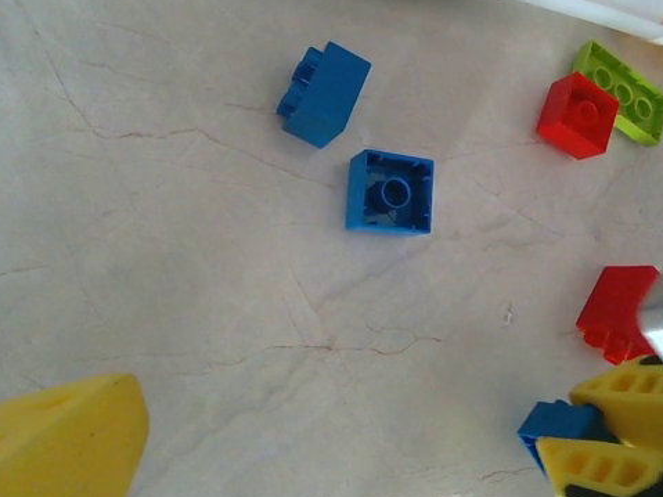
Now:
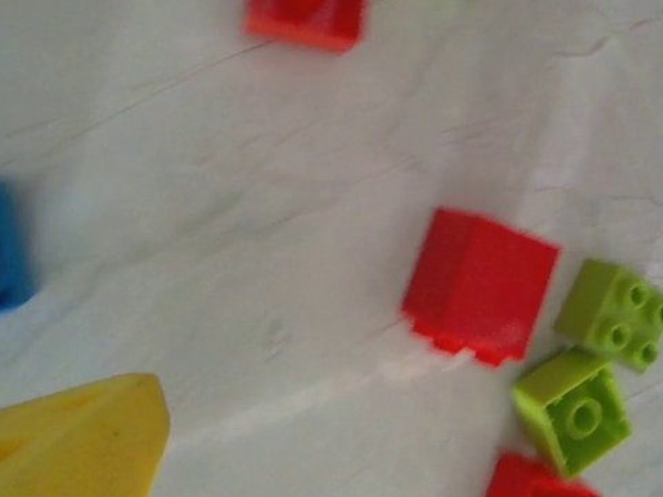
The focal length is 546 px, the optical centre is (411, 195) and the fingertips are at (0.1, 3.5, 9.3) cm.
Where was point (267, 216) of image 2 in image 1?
[519, 238]
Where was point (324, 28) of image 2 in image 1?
[589, 140]
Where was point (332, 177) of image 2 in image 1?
[556, 228]
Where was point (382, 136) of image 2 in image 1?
[584, 213]
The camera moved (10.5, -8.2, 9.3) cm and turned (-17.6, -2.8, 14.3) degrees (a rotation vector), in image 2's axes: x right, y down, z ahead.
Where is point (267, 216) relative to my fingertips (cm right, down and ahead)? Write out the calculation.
Same point in image 1: (519, 238)
Lens distortion: small
Without the rotation = (519, 238) rotated by (17.6, 2.8, -14.3) degrees = (537, 36)
Parallax in x = 537 - 267 = 270 px
Pixels from centre = 537 - 411 = 126 px
Depth = (focal length * move right - pixels from centre * move ahead) / parallax = (546 * 10.5 - 126 * 9.3) / 270 = (5733 - 1171.8) / 270 = 4561.2 / 270 = 16.9 cm
Right of the camera = (x - centre x) * depth / focal length = (267 - 411) * 16.9 / 546 = -4.5 cm
Down from the camera = (y - centre y) * depth / focal length = (216 - 195) * 16.9 / 546 = 0.6 cm
From the fingertips = (right, down, depth) - fingertips = (-4.5, 0.6, 16.9) - (0.1, 3.5, 9.3) = (-4.6, -2.9, 7.6) cm
Between the fingers? no
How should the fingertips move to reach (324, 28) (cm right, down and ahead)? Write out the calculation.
Same point in image 1: (589, 140)
Lens distortion: small
Without the rotation = (589, 140) rotated by (17.6, 2.8, -14.3) degrees = (594, -95)
Parallax in x = 594 - 324 = 270 px
Pixels from centre = 594 - 411 = 183 px
Depth = (focal length * move right - pixels from centre * move ahead) / parallax = (546 * 10.5 - 183 * 9.3) / 270 = (5733 - 1701.9) / 270 = 4031.1 / 270 = 14.9 cm
Right of the camera = (x - centre x) * depth / focal length = (324 - 411) * 14.9 / 546 = -2.4 cm
Down from the camera = (y - centre y) * depth / focal length = (28 - 195) * 14.9 / 546 = -4.6 cm
From the fingertips = (right, down, depth) - fingertips = (-2.4, -4.6, 14.9) - (0.1, 3.5, 9.3) = (-2.5, -8.1, 5.6) cm
Between the fingers? no
